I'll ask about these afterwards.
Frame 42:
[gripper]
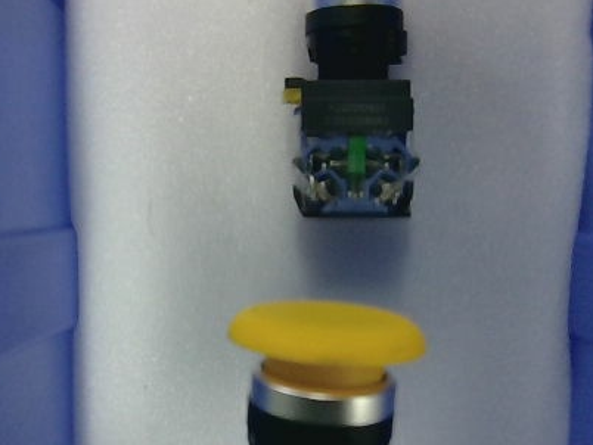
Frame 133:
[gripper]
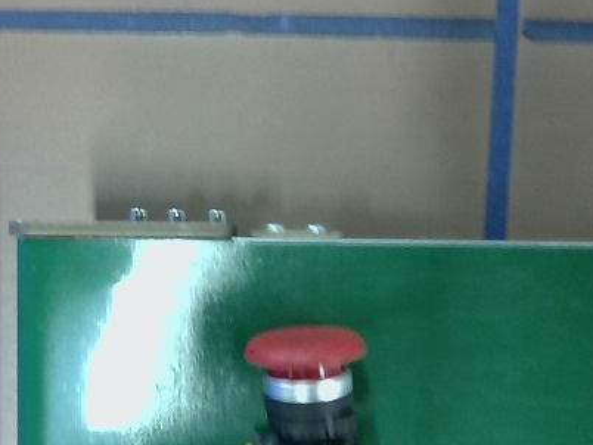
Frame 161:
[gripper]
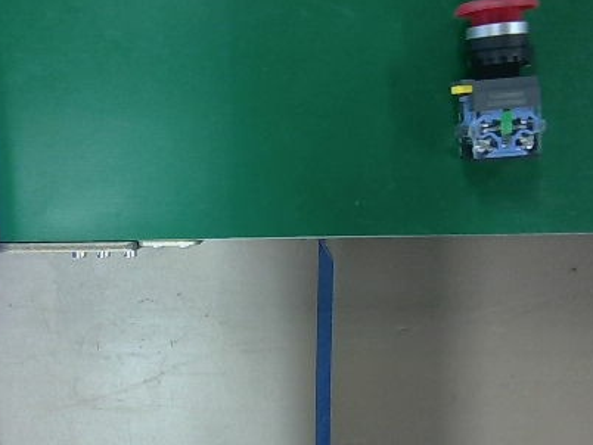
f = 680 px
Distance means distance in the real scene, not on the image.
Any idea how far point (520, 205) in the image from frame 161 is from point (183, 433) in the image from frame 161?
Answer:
about 0.260 metres
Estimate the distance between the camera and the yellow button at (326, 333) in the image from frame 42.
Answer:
about 0.133 metres
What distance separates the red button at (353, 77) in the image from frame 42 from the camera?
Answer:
about 0.203 metres
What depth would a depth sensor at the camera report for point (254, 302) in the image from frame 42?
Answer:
about 0.232 metres
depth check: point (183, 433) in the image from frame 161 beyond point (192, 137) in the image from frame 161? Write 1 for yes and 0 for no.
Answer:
1
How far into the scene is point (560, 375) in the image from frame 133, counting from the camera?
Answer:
about 0.246 metres
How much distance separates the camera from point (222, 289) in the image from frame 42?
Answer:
about 0.231 metres
